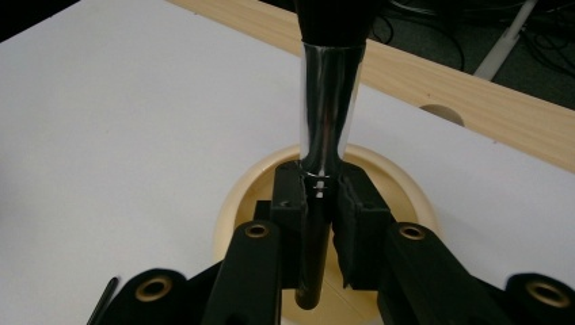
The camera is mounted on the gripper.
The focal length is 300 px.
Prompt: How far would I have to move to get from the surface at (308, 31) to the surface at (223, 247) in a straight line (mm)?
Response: 81

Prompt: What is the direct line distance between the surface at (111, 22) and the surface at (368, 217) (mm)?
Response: 502

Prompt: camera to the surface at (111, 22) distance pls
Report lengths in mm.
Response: 429

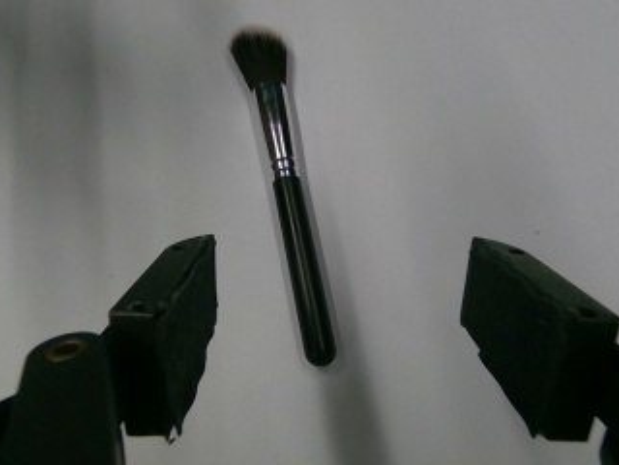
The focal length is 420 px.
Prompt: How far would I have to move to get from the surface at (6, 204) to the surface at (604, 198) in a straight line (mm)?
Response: 262

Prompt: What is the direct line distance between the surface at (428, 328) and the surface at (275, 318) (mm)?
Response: 60

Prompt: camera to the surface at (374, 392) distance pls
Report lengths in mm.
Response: 158

